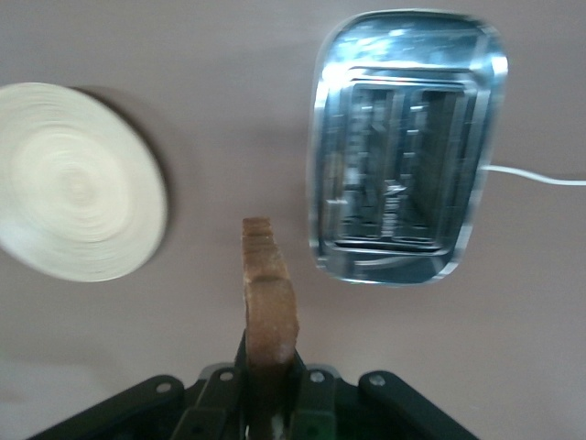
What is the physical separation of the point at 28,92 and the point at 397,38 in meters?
0.476

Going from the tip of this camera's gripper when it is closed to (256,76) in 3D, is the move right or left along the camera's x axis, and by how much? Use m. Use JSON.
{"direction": "left", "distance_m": 0.040}

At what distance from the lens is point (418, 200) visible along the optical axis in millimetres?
401

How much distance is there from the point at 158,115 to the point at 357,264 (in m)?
0.352

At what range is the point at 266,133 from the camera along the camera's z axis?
498 mm

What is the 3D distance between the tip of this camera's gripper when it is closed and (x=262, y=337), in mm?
51

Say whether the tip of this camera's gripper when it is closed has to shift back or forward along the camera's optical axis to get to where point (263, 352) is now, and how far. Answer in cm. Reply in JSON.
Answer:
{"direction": "back", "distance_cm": 4.6}

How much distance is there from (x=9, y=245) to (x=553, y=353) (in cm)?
92.3

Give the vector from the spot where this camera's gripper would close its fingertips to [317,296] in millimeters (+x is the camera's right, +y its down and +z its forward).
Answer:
(48, 66, 430)

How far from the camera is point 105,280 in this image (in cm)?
57.5

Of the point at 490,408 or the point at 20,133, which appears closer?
the point at 20,133

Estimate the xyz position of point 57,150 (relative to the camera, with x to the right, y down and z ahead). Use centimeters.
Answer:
(-35.6, -10.5, 52.4)

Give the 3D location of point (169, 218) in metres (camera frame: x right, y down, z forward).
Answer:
(-0.199, -0.004, 0.563)

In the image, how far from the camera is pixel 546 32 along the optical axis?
1.395ft

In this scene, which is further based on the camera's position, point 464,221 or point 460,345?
point 460,345

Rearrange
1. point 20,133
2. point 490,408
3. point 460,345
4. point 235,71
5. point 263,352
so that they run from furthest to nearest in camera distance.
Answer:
point 490,408 > point 460,345 > point 20,133 > point 235,71 > point 263,352

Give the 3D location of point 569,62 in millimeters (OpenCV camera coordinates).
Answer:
(340, -196, 435)

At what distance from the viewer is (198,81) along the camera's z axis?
0.479 meters

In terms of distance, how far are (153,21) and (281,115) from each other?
203 millimetres

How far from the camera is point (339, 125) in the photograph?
310 millimetres

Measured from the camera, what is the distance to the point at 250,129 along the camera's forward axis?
0.498 m

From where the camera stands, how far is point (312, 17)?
0.439 m

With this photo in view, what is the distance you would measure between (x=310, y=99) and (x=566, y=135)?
0.343m

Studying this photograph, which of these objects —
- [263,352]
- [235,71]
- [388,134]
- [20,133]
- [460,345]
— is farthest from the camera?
[460,345]

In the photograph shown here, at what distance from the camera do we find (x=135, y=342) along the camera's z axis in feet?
2.180

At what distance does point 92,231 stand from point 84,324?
0.680 feet

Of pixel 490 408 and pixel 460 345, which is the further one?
pixel 490 408
